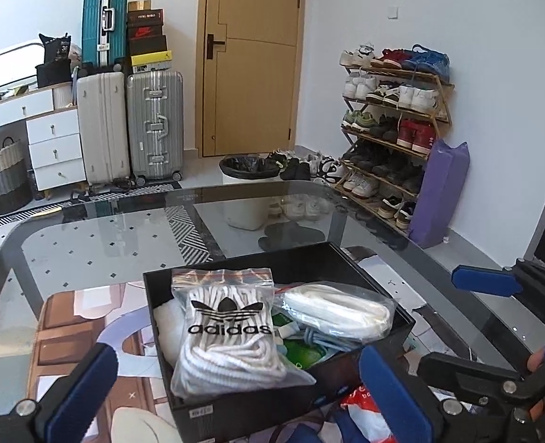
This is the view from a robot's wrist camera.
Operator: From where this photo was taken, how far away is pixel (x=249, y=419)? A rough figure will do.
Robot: The depth is 15 cm.
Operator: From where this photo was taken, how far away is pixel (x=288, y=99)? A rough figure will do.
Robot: The depth is 253 cm.
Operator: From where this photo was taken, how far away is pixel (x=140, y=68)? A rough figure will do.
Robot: The depth is 150 cm.
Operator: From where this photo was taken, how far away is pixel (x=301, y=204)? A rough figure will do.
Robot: The depth is 57 cm.
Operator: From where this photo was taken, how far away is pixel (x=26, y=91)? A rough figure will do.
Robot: The depth is 113 cm.
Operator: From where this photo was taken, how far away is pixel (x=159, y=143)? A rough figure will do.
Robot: The depth is 167 cm.
